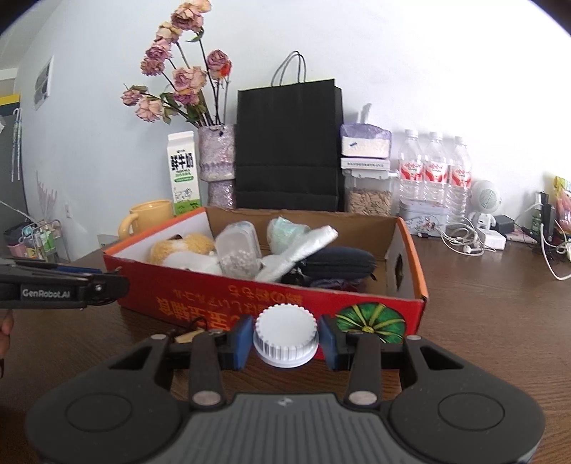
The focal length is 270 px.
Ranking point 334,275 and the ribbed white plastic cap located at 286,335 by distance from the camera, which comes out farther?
Of point 334,275 and the ribbed white plastic cap located at 286,335, the one farther from the camera is point 334,275.
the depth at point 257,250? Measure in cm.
The camera is separated from point 257,250 by 32.1 cm.
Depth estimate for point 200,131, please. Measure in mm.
Looking through the camera, point 200,131 is about 604 mm away.
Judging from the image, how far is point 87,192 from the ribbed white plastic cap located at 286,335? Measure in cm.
Point 87,192 and the ribbed white plastic cap located at 286,335 are 144.5 cm apart.
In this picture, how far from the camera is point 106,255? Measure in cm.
Point 106,255 is at a depth of 25.1 cm.
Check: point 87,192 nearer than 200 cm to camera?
Yes
